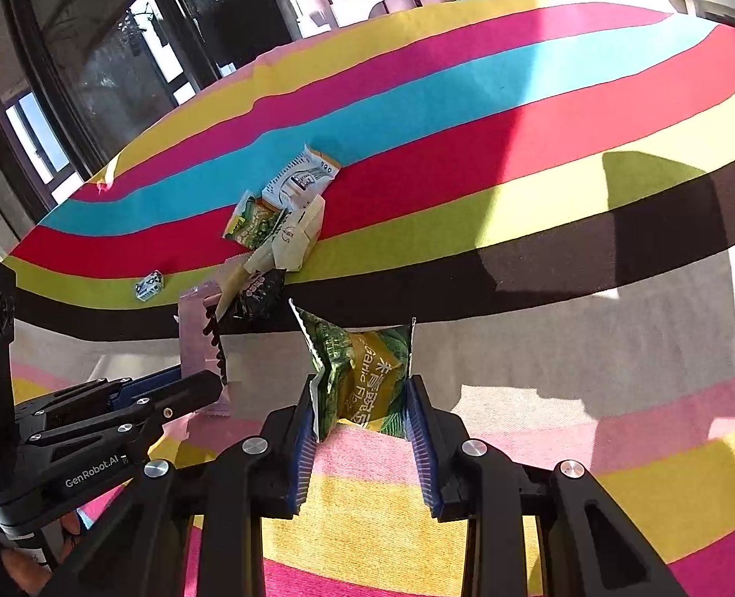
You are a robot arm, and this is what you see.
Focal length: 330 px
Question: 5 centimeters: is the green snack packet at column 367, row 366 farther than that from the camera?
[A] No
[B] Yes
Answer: [B] Yes

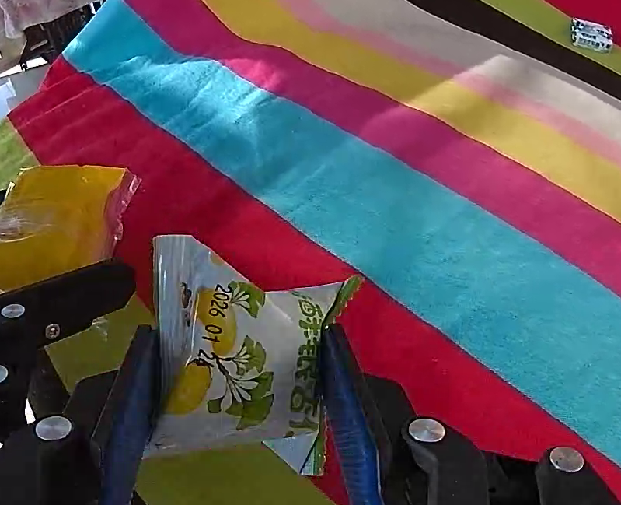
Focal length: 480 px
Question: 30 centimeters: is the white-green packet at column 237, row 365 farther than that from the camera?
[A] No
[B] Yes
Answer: [A] No

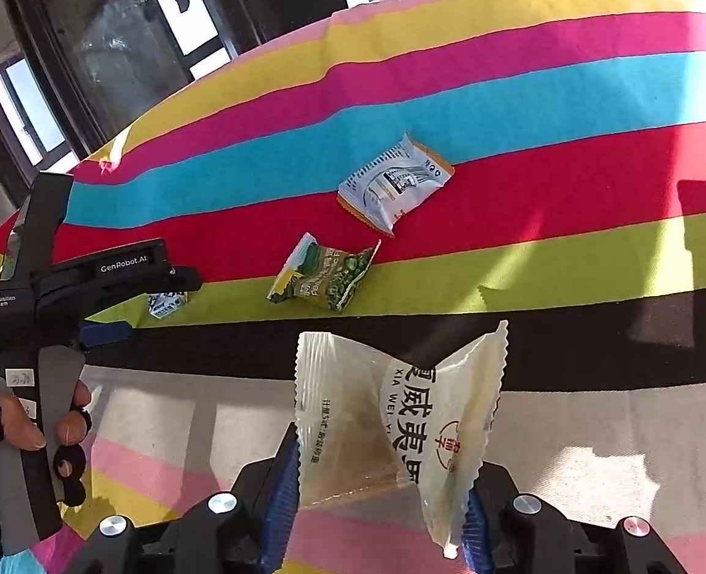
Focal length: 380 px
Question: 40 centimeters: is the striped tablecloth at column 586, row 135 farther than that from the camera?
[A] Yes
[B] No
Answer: [B] No

